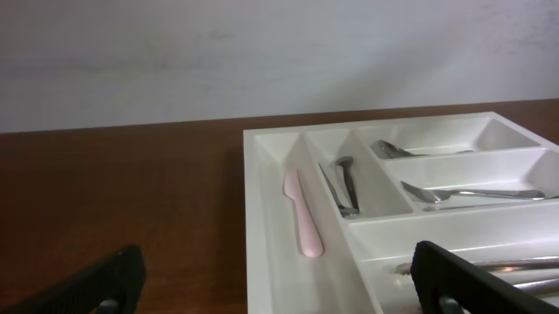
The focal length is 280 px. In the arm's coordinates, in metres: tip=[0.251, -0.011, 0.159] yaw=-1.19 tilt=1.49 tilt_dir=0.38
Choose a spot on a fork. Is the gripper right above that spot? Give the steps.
Fork: at (435, 196)
Going straight down, the gripper lands: below the image
Error right in the image ≈ 0.203 m
Error up in the image ≈ 0.229 m
Image right, in the arm's axes = (cos(yaw), sin(yaw)) = (cos(-1.19), sin(-1.19)) = (0.372, -0.928)
Image up, in the arm's axes = (-sin(yaw), cos(yaw)) = (0.928, 0.372)
Move = error right · image right + error up · image up = 0.203 · (0.372, -0.928) + 0.229 · (0.928, 0.372) = (0.288, -0.103) m
Goal = tip + move = (0.251, -0.011) + (0.288, -0.103) = (0.539, -0.114) m
Length of the move = √(0.288² + (-0.103)²) = 0.306 m
Lined up (within 0.02 m)? 0.306 ≥ 0.02, so no
